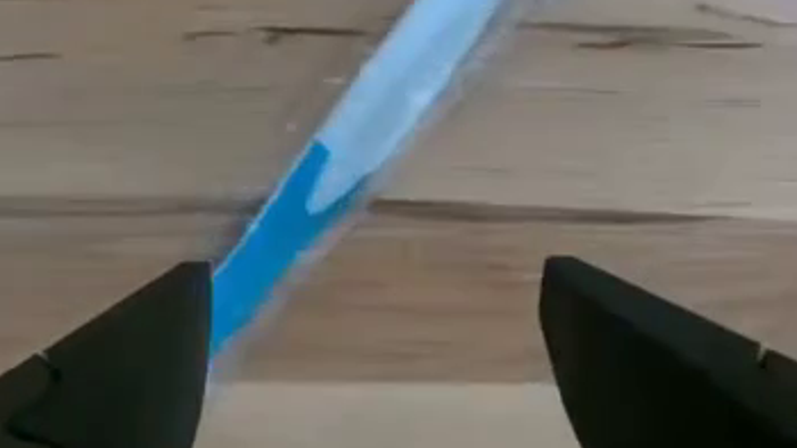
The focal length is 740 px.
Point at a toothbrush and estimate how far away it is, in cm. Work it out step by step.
Position in the image: (404, 78)
Opposite edges: (351, 85), (414, 131)
Size in pixels = √((414 - 351)² + (131 - 85)²) = 78 px
Actual size ≈ 1.4 cm
Distance from the camera = focal length · actual size / size in pixels = 740 · 1.4 / 78 = 13.3 cm
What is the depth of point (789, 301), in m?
0.169
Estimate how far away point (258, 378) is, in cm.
15.3
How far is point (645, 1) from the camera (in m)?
0.135
